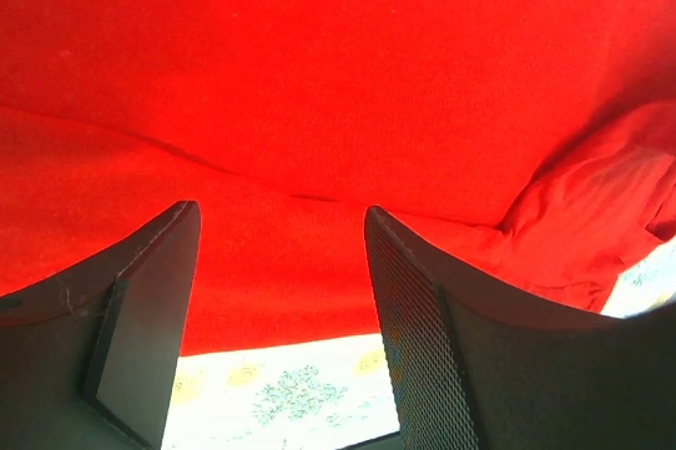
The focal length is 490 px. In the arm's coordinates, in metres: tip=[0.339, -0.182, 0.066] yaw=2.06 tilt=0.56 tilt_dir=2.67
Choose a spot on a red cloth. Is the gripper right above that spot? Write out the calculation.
Red cloth: at (432, 38)
Going straight down, the gripper lands at: (220, 141)
Error right in the picture ~ 0.094 m
Error up in the picture ~ 0.027 m
Picture right, in the arm's axes = (cos(yaw), sin(yaw)) = (cos(2.06), sin(2.06)) = (-0.470, 0.883)
Picture up, in the arm's axes = (-sin(yaw), cos(yaw)) = (-0.883, -0.470)
Move = error right * picture right + error up * picture up = 0.094 * (-0.470, 0.883) + 0.027 * (-0.883, -0.470) = (-0.068, 0.070) m
Goal = tip + move = (0.339, -0.182) + (-0.068, 0.070) = (0.271, -0.112) m
Distance to move = sqrt((-0.068)**2 + 0.070**2) = 0.098 m
Lined up (within 0.02 m)? 0.098 >= 0.02, so no
